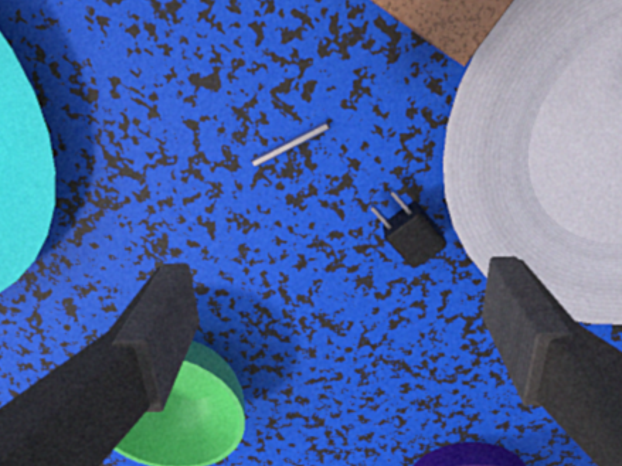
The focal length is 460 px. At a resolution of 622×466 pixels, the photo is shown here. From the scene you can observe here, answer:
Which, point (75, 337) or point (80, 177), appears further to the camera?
point (75, 337)

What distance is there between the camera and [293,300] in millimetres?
275

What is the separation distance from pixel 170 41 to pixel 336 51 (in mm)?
76

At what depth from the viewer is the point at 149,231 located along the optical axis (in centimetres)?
26.0

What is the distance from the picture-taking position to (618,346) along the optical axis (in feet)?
0.90

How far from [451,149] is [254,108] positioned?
0.312 feet

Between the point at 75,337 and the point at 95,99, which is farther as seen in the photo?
the point at 75,337

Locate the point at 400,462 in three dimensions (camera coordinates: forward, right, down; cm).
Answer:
(33.6, 6.4, 16.4)

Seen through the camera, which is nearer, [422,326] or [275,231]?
[275,231]

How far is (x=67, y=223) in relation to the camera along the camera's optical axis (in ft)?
0.85

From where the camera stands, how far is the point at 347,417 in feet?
1.04

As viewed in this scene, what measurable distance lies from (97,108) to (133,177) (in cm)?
3.8

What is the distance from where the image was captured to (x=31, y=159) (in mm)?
227

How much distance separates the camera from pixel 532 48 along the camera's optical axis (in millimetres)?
191

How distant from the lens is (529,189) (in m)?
0.23

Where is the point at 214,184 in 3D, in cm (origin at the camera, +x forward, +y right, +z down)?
(24.4, -5.0, -2.5)

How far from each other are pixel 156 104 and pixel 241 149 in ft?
0.15
